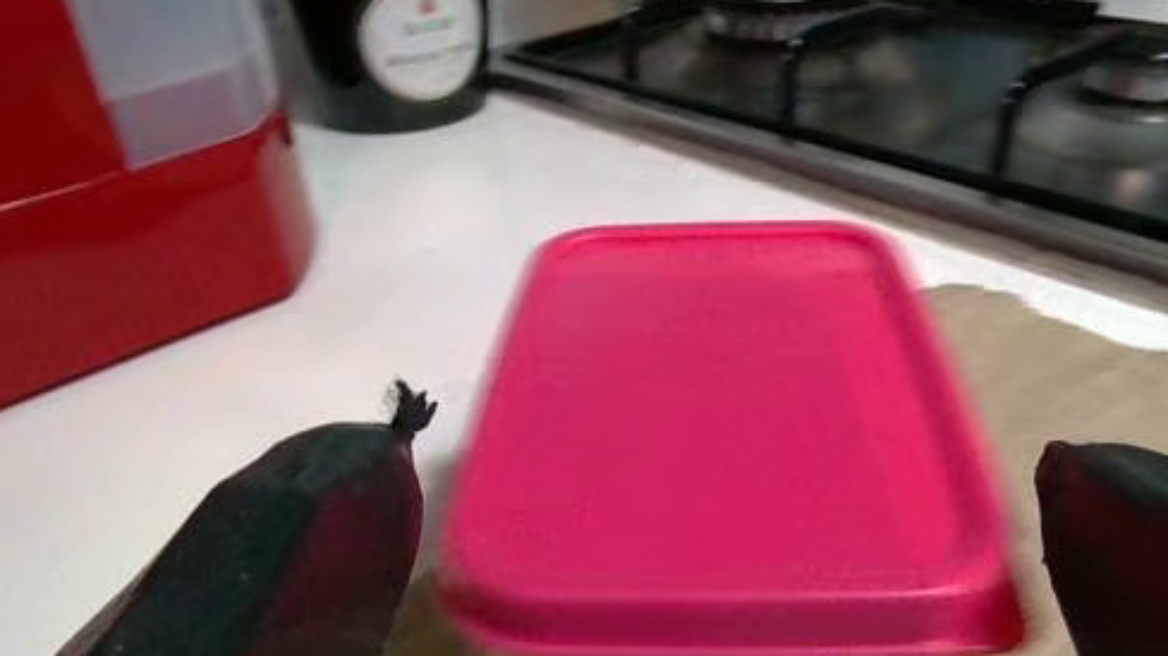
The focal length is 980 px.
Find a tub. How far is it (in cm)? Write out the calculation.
Position in the image: (731, 592)
Opposite edges: (436, 571), (1013, 571)
Span in pixels = 1013 − 436 = 577 px
Actual span ≈ 6.3 cm
Depth = focal length × actual span ÷ span in pixels = 980 × 6.3 ÷ 577 = 10.7 cm
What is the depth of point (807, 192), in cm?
36.2
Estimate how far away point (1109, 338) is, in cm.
26.3
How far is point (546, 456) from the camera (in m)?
0.12
